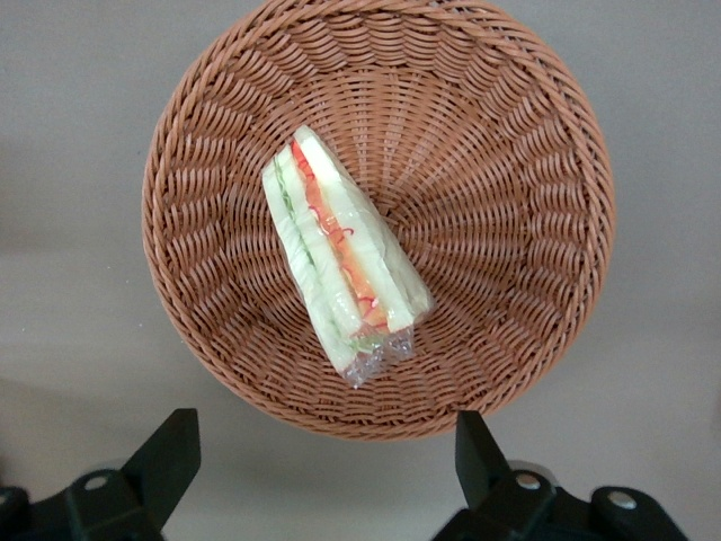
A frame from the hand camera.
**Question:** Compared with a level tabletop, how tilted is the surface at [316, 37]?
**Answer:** Approx. 61 degrees.

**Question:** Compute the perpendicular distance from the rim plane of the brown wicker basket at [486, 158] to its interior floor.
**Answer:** Approx. 0.044 meters.

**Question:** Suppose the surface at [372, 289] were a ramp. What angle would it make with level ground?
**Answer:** Approx. 42 degrees.

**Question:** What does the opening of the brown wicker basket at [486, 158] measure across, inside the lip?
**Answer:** Approx. 0.277 meters.

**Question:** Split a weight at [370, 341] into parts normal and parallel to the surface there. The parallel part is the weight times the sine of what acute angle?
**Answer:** Approx. 9 degrees.

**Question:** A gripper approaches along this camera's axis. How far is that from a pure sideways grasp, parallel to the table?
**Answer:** Approx. 72 degrees.

